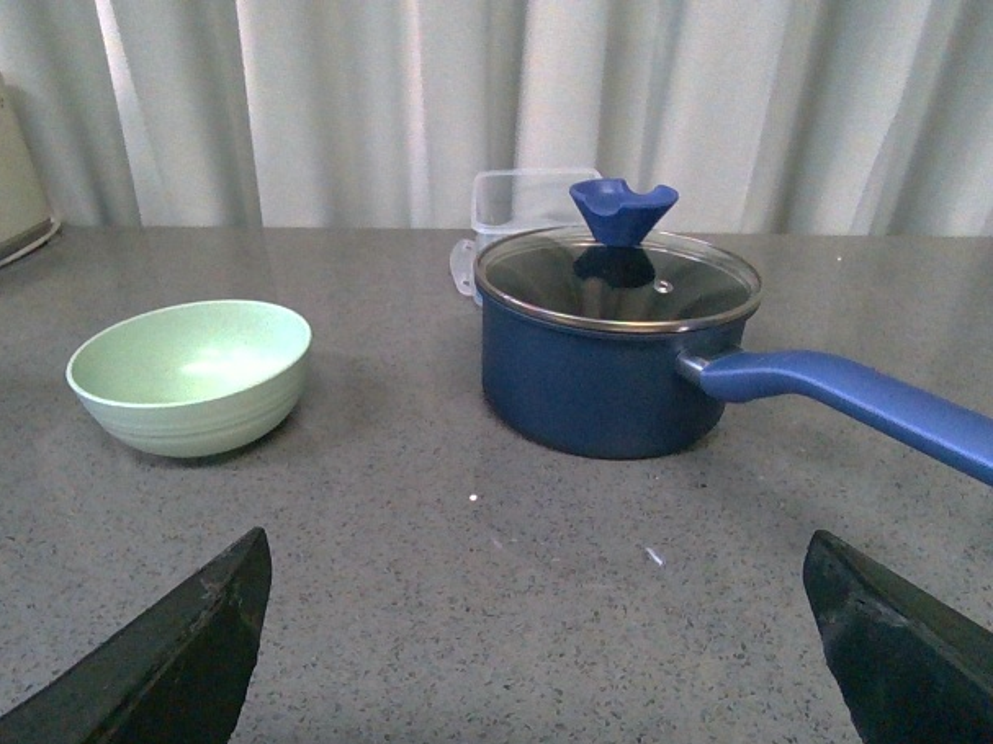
Would it be wrong to say the long blue handle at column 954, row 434 is in the right half of the picture? -> No
In the camera view, which side of the long blue handle, left or right, faces away from the gripper? -> Right
